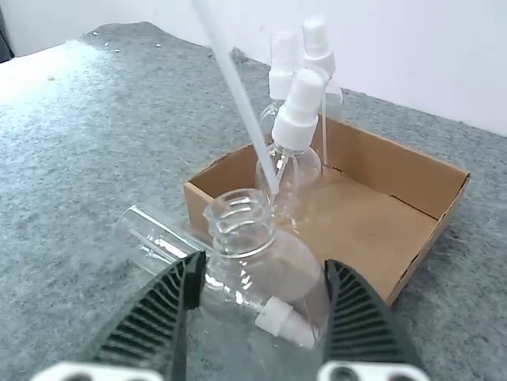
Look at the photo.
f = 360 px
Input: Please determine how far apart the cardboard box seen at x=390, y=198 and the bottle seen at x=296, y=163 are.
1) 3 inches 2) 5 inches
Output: 2)
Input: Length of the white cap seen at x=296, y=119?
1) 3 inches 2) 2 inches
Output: 2)
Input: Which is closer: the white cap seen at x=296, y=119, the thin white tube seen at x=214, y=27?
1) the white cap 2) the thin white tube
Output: 1)
